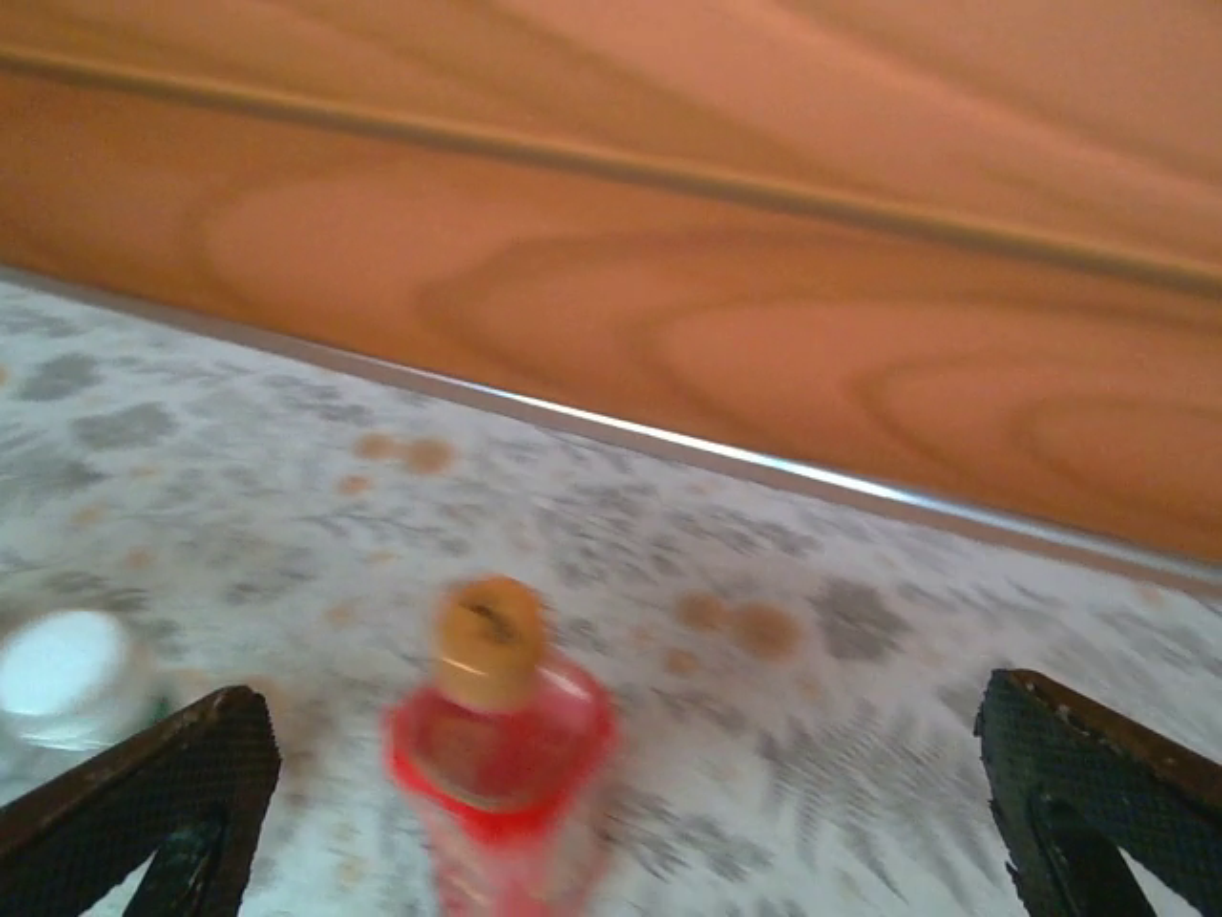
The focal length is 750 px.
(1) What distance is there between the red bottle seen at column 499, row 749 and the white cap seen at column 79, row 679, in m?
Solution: That's roughly 0.137 m.
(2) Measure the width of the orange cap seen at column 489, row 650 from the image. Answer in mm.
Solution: Approximately 27 mm.
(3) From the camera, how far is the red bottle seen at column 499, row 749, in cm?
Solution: About 20.3 cm.
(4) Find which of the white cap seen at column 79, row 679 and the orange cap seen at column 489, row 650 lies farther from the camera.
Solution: It would be the white cap.
